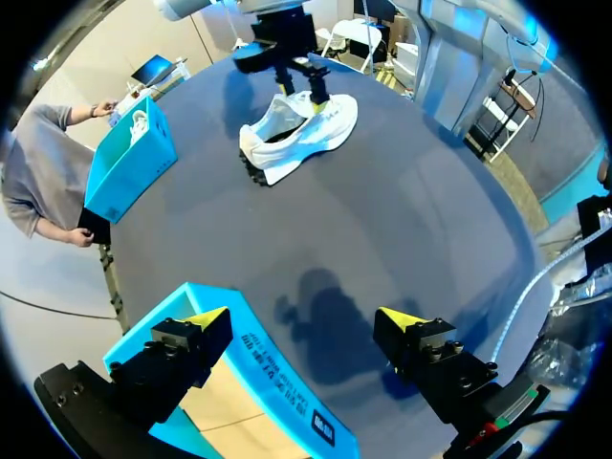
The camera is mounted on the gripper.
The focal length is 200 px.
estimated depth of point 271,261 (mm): 341
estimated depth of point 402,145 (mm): 388
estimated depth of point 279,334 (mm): 301
